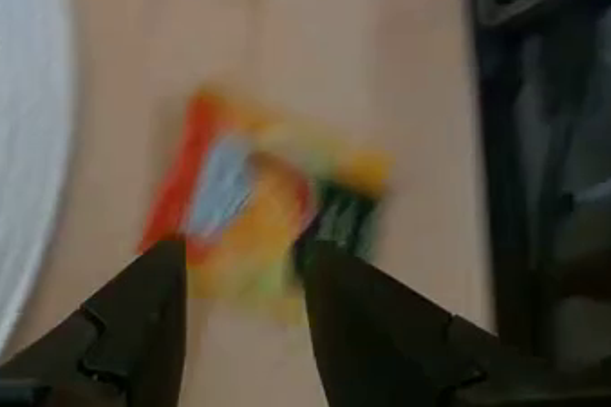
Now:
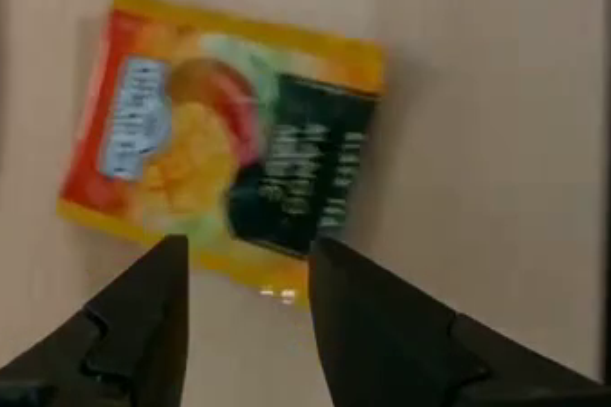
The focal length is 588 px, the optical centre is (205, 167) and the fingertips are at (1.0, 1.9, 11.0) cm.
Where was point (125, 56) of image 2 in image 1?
[206, 139]
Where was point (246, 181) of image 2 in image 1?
[300, 246]
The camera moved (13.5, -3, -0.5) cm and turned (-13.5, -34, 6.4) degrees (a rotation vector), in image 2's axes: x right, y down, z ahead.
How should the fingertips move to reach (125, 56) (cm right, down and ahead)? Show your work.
In image 1: (206, 139)
Lens distortion: small
With the camera's turn undone = (206, 139) rotated by (13.5, 34, -6.4) degrees = (600, -54)
Parallax in x = 600 − 125 = 475 px
Pixels from centre = 600 − 205 = 395 px
Depth = (focal length × move right − pixels from centre × move ahead) ÷ parallax = (588 × 13.5 − 395 × (-0.5)) ÷ 475 = (7938 − (-197.5)) ÷ 475 = 8135.5 ÷ 475 = 17.1 cm
Right of the camera = (x − centre x) × depth ÷ focal length = (125 − 205) × 17.1 ÷ 588 = -2.3 cm
Down from the camera = (y − centre y) × depth ÷ focal length = (56 − 167) × 17.1 ÷ 588 = -3.2 cm
From the fingertips = (right, down, depth) − fingertips = (-2.3, -3.2, 17.1) − (1.0, 1.9, 11.0) = (-3.3, -5.1, 6.1) cm
Between the fingers? no
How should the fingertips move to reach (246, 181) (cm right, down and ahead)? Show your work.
In image 1: (300, 246)
Lens distortion: small
With the camera's turn undone = (300, 246) rotated by (13.5, 34, -6.4) degrees = (760, 65)
Parallax in x = 760 − 246 = 514 px
Pixels from centre = 760 − 205 = 555 px
Depth = (focal length × move right − pixels from centre × move ahead) ÷ parallax = (588 × 13.5 − 555 × (-0.5)) ÷ 514 = (7938 − (-277.5)) ÷ 514 = 8215.5 ÷ 514 = 16.0 cm
Right of the camera = (x − centre x) × depth ÷ focal length = (246 − 205) × 16.0 ÷ 588 = 1.1 cm
Down from the camera = (y − centre y) × depth ÷ focal length = (181 − 167) × 16.0 ÷ 588 = 0.4 cm
From the fingertips = (right, down, depth) − fingertips = (1.1, 0.4, 16.0) − (1.0, 1.9, 11.0) = (0.1, -1.5, 5.0) cm
Between the fingers? no
